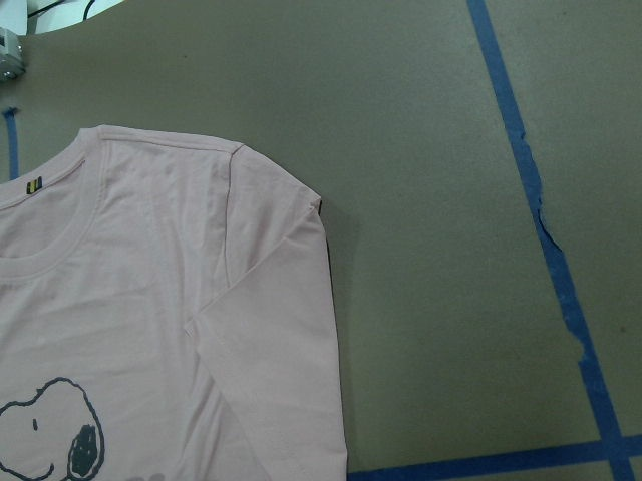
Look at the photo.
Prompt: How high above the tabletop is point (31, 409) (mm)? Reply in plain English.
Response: It's 0 mm up.

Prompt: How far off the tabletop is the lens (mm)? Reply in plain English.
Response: It's 288 mm up.

